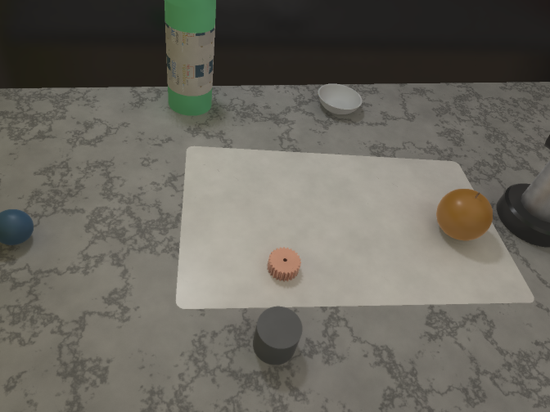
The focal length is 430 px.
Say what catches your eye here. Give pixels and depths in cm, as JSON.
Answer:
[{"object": "cylinder", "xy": [277, 335], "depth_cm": 45.2}, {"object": "ball", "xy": [11, 226], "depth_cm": 50.3}, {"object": "bowl", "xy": [339, 98], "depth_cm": 85.8}, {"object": "gear", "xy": [283, 264], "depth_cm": 54.5}]

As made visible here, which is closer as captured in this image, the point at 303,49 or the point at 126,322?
the point at 126,322

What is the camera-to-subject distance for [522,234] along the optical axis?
0.656 metres

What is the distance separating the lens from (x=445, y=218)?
614mm

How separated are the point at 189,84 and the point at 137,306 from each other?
1.252ft

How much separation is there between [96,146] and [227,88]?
280 mm

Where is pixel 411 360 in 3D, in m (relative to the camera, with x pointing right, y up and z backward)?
(0.161, -0.183, -0.498)

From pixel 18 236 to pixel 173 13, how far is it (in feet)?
1.219

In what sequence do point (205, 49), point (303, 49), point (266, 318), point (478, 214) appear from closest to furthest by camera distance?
point (266, 318) → point (478, 214) → point (205, 49) → point (303, 49)

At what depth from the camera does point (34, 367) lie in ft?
1.438

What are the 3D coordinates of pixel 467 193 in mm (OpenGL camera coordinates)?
(280, 18, -611)

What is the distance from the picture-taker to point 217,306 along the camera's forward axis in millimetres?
512

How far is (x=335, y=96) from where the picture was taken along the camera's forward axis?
857 millimetres

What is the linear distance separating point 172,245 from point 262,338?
187 millimetres

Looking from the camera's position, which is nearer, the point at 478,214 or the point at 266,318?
the point at 266,318

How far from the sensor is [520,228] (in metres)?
0.655

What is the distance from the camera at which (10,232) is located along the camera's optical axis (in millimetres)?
503

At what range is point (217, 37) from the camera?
0.870m
